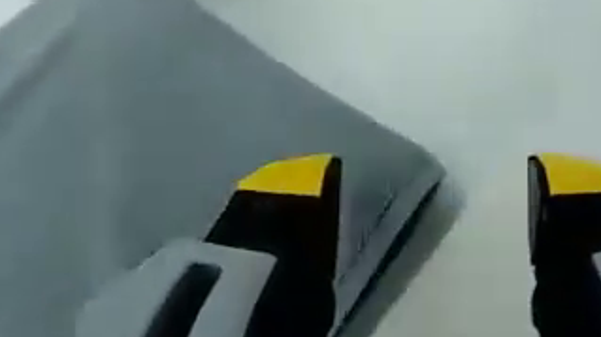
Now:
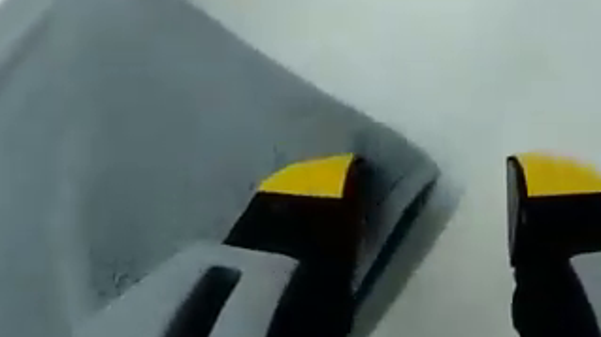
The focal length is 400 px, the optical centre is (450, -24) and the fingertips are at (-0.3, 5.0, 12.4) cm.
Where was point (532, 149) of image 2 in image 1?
[546, 151]
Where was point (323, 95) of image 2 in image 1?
[344, 105]
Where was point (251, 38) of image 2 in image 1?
[275, 52]
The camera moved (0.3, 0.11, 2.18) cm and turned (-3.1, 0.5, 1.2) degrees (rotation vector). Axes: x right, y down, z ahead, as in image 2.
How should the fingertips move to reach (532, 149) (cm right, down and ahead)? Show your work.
Same point in image 1: (546, 151)
Lens distortion: too large to triangulate
Depth by eye ≈ 14.5 cm
Right of the camera ≈ 3.2 cm
Down from the camera ≈ 6.8 cm
Offset = (right, down, depth) - fingertips = (3.2, 6.8, 14.5) - (-0.3, 5.0, 12.4) = (3.5, 1.8, 2.1) cm
Between the fingers? no
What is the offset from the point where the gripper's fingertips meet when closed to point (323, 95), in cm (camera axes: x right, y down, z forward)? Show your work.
Same point in image 1: (344, 105)
Lens distortion: too large to triangulate
Depth by eye ≈ 15.7 cm
Right of the camera ≈ -5.3 cm
Down from the camera ≈ 5.0 cm
Offset = (right, down, depth) - fingertips = (-5.3, 5.0, 15.7) - (-0.3, 5.0, 12.4) = (-5.0, 0.0, 3.3) cm
Between the fingers? no
